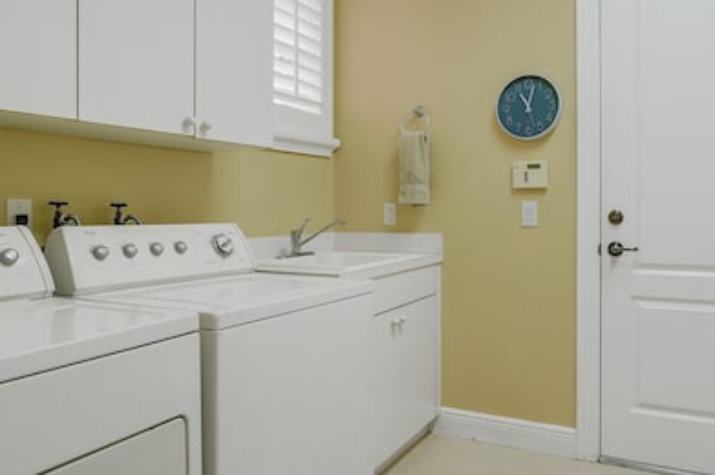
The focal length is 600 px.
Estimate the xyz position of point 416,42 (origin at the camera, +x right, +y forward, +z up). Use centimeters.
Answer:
(30, 291, 98)

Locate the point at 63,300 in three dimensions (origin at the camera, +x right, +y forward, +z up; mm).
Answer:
(-734, 1569, -152)

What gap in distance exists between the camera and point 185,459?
129 cm

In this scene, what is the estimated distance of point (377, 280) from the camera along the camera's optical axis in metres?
2.34

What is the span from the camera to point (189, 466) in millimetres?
1304

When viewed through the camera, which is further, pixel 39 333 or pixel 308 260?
pixel 308 260

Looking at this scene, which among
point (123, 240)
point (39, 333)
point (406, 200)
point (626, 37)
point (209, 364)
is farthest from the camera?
point (406, 200)

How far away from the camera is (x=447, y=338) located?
2.93 metres

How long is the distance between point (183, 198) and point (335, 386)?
103cm

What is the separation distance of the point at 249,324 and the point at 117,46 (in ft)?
2.70

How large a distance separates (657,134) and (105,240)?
2102 millimetres

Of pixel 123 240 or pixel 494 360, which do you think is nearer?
pixel 123 240

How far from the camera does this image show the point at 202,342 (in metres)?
1.35

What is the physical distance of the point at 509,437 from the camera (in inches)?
109

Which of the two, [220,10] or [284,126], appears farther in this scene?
[284,126]

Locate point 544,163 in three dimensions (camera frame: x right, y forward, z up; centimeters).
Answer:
(84, 261, 33)

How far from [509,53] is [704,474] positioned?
194cm

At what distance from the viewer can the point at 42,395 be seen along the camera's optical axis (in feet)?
3.33

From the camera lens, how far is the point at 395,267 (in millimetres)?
2473

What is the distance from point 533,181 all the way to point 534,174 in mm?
34

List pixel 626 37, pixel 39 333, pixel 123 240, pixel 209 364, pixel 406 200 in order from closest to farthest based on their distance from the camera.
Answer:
pixel 39 333, pixel 209 364, pixel 123 240, pixel 626 37, pixel 406 200

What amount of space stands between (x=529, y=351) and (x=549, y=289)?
0.99 feet

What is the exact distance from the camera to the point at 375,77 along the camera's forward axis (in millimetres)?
3038
